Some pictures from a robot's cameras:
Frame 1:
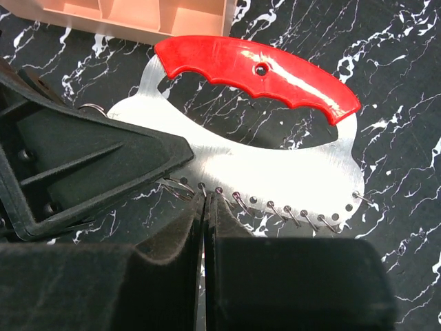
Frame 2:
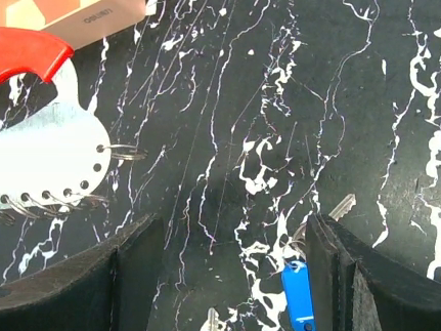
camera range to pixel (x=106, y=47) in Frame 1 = 39.2 cm
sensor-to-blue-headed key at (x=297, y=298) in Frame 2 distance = 25.5 cm
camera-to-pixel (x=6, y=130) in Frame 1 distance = 13.1 cm
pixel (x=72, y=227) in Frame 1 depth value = 14.5 cm
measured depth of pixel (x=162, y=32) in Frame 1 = 34.4 cm
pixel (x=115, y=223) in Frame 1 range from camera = 38.0 cm
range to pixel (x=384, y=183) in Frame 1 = 35.5 cm
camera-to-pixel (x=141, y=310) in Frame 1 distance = 3.6 cm
